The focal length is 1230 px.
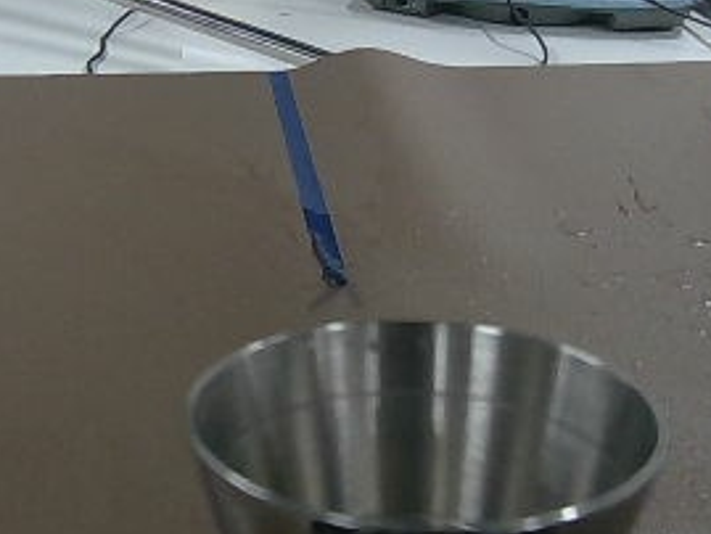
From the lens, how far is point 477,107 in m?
0.612

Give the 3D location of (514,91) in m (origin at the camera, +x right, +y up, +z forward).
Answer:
(0.082, 0.091, 0.633)

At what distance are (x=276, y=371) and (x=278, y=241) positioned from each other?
26.5cm

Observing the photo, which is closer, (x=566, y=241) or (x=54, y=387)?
(x=54, y=387)

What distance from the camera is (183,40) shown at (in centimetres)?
101.6

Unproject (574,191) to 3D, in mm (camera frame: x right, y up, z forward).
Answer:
(93, 32, 525)

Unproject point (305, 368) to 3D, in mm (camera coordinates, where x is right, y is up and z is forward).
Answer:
(-9, -17, 214)

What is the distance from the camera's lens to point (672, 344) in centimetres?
41.7

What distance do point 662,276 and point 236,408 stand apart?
291 millimetres

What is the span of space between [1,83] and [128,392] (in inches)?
11.57

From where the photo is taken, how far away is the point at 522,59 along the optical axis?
1.009 metres

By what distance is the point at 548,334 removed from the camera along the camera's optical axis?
421mm

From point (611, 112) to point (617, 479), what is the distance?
436 mm

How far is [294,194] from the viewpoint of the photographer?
514mm

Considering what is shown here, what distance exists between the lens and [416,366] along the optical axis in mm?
219

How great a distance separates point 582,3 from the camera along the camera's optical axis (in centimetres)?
107.2

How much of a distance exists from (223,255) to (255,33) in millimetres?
492

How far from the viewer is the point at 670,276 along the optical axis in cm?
46.1

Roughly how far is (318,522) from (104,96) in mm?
473
